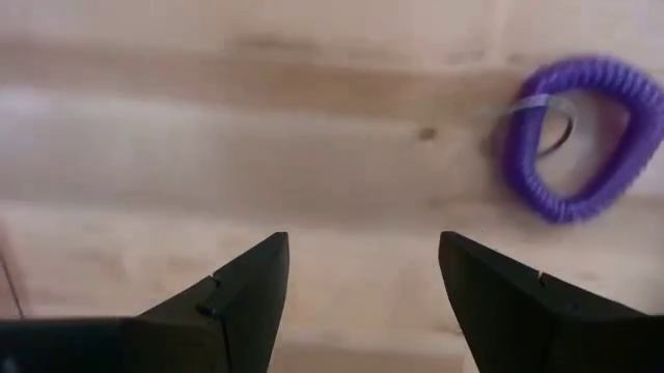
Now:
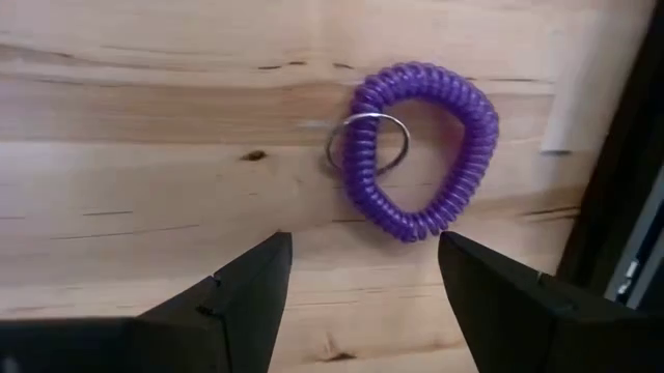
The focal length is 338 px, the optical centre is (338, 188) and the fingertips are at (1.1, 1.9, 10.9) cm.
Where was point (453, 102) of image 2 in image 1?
[625, 93]
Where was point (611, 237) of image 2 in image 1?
out of view
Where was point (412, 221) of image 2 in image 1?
[561, 206]
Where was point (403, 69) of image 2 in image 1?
[577, 63]
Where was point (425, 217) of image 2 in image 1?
[576, 203]
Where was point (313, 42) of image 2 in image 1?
[493, 35]
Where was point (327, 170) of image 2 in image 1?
[488, 152]
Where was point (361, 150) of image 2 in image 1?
[523, 136]
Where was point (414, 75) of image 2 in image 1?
[589, 68]
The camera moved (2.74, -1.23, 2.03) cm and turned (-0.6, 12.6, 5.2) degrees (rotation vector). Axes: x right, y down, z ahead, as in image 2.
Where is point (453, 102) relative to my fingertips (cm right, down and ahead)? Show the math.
Match in image 1: (625, 93)
Lens distortion: small
Without the rotation = (625, 93) rotated by (0.6, -12.6, -5.2) degrees = (508, 83)
Disparity in x = 508 - 453 = 55 px
Pixels from centre = 508 - 338 = 170 px
Depth = (focal length · move right - pixels from centre · move ahead) / disparity = (338 · 2.74 - 170 · 2.03) / 55 = (926.12 - 345.1) / 55 = 581.02 / 55 = 10.6 cm
Right of the camera = (x - centre x) · depth / focal length = (453 - 338) · 10.6 / 338 = 3.6 cm
Down from the camera = (y - centre y) · depth / focal length = (102 - 188) · 10.6 / 338 = -2.7 cm
From the fingertips = (right, down, depth) - fingertips = (3.6, -2.7, 10.6) - (1.1, 1.9, 10.9) = (2.5, -4.6, -0.3) cm
Between the fingers? no
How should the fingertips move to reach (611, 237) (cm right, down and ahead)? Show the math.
Match in image 1: out of view, so can't triangulate
Depth ≈ 13.0 cm
Right of the camera = (x - centre x) · depth / focal length = (611 - 338) · 13.0 / 338 = 10.5 cm
Down from the camera = (y - centre y) · depth / focal length = (237 - 188) · 13.0 / 338 = 1.9 cm
From the fingertips = (right, down, depth) - fingertips = (10.5, 1.9, 13.0) - (1.1, 1.9, 10.9) = (9.4, 0.0, 2.1) cm
Between the fingers? no
